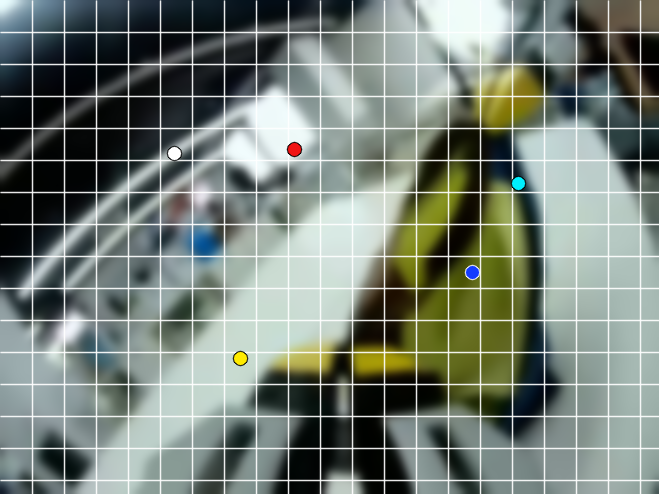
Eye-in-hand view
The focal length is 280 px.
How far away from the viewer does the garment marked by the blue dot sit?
0.15 m

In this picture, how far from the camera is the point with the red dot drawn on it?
6.22 m

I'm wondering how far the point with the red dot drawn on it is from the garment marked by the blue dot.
6.56 m

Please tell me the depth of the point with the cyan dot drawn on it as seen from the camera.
0.15 m

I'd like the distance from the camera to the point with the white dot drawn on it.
4.70 m

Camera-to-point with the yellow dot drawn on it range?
0.63 m

